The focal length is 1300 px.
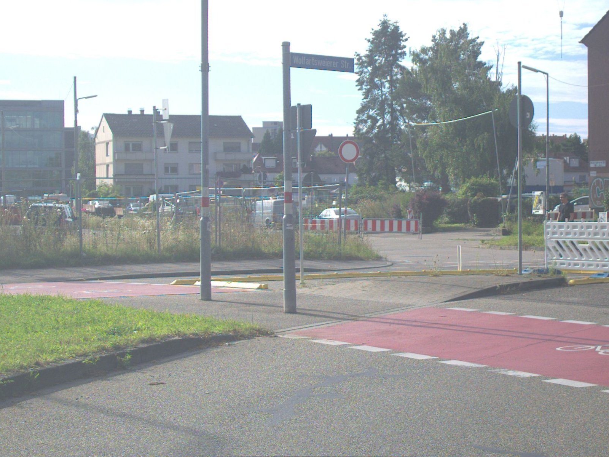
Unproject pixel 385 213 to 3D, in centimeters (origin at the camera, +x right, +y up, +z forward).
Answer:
(464, 85, 7508)

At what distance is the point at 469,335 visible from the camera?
582 inches

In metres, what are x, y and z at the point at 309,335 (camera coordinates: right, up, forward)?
(0.06, -1.21, 14.83)

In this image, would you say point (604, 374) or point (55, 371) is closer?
point (55, 371)

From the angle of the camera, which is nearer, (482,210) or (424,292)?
(424,292)

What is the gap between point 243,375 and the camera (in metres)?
11.5

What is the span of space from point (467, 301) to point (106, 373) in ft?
30.4

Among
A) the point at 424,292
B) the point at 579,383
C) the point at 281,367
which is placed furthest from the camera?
the point at 424,292

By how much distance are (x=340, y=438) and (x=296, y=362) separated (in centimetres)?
398

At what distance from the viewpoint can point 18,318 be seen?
1490cm

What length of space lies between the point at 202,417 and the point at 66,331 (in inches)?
188

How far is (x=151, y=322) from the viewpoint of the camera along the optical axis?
49.6 ft

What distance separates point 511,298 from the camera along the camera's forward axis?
20.0 meters

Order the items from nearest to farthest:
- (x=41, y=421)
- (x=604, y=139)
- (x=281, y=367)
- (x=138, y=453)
(x=138, y=453), (x=41, y=421), (x=281, y=367), (x=604, y=139)

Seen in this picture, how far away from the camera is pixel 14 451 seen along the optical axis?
798 centimetres

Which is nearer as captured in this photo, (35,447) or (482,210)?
(35,447)

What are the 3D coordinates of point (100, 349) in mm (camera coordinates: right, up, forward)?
(-1848, -1083, 11818)

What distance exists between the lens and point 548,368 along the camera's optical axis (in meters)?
12.1

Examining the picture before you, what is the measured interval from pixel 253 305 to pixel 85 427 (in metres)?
9.88

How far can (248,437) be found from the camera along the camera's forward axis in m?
8.57

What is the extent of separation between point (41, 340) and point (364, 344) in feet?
11.2

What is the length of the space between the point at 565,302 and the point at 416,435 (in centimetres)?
1100

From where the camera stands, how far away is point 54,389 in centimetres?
1047
